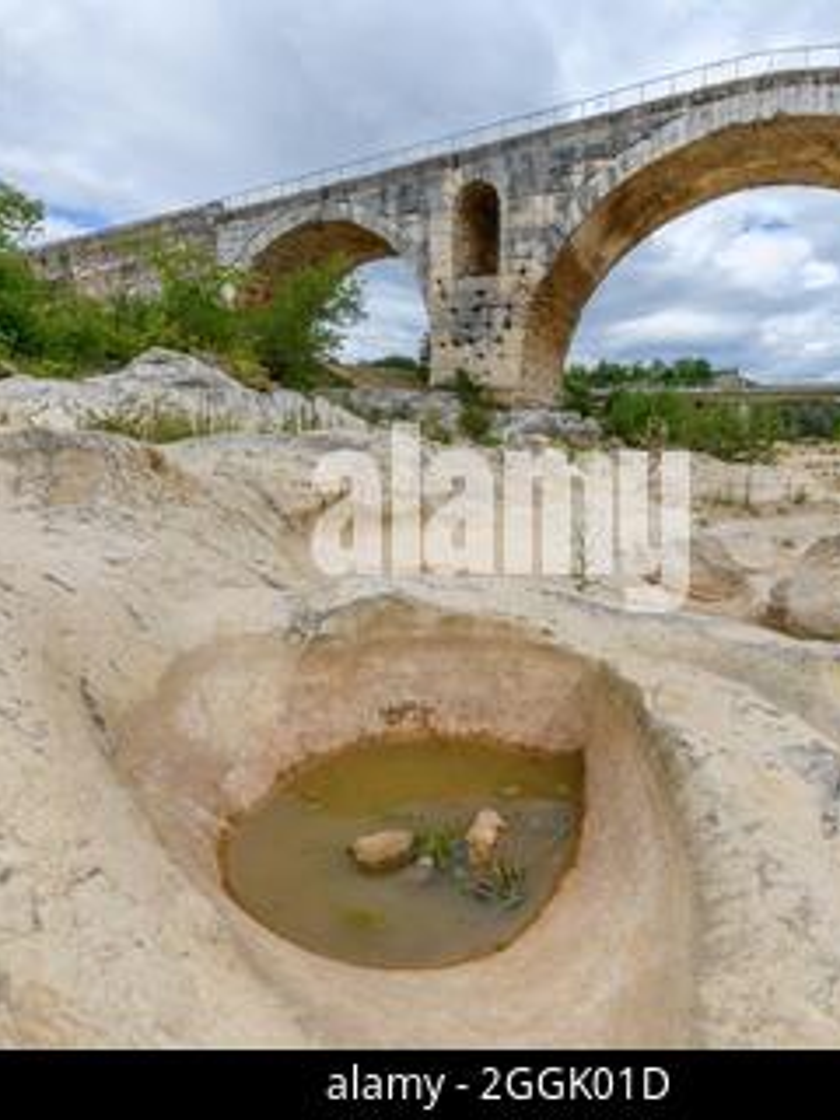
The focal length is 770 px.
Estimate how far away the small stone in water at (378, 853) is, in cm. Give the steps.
Endpoints: (351, 856), (415, 845)
Actual size ≈ 16.6 cm
Apparent size = √((415 - 351)² + (856 - 845)²) = 65 px
Distance from the camera = focal length × actual size / apparent size = 770 × 16.6 / 65 = 196.6 cm
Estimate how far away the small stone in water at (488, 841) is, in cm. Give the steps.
Endpoints: (492, 808), (477, 866)
Actual size ≈ 16.0 cm
Apparent size = √((492 - 477)² + (866 - 808)²) = 60 px
Distance from the camera = focal length × actual size / apparent size = 770 × 16.0 / 60 = 205.3 cm
